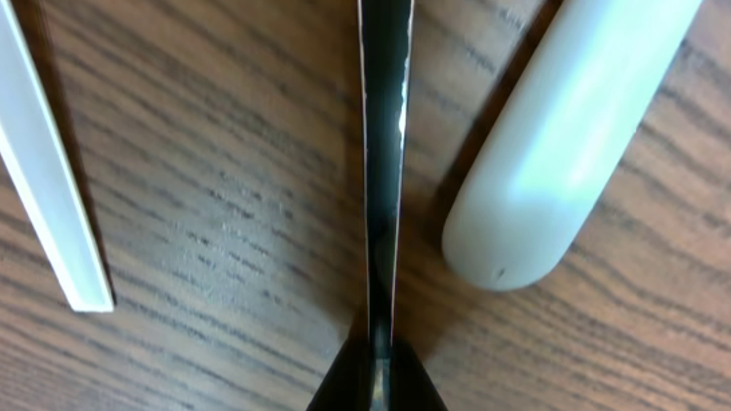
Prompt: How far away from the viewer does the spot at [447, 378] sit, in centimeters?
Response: about 9.7 cm

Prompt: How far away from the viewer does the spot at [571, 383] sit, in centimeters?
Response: about 9.6 cm

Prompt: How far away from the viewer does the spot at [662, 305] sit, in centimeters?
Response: about 8.6 cm

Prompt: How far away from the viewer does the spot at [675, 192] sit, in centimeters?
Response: about 7.6 cm

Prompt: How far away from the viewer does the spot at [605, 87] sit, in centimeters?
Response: about 6.4 cm

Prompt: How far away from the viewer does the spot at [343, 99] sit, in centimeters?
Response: about 7.2 cm

